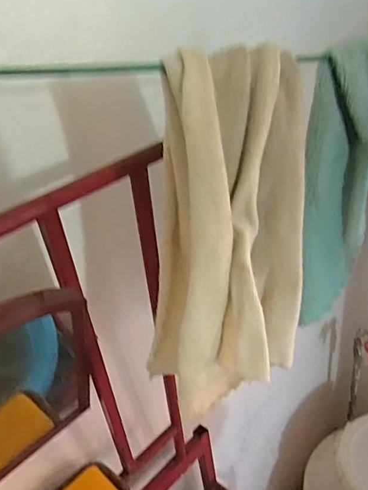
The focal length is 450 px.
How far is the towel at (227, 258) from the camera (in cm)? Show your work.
Opposite edges: (237, 47), (215, 407)
Physical span ≈ 25.4 cm
Apparent span = √((237 - 215)² + (407 - 47)²) = 361 px
Distance = focal length · physical span / apparent span = 450 · 25.4 / 361 = 31.7 cm
